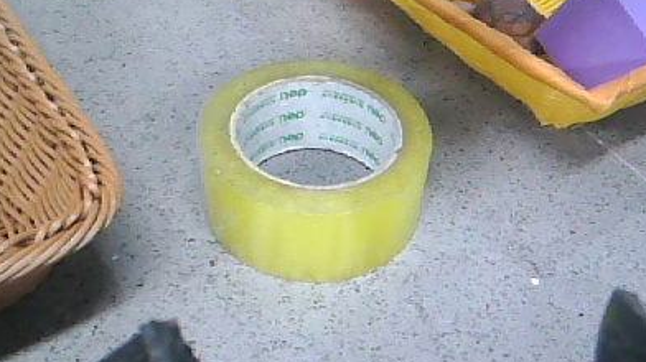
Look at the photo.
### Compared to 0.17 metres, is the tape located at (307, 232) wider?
no

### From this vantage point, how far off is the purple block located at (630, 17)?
0.435 metres

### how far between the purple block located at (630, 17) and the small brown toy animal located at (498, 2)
0.088 metres

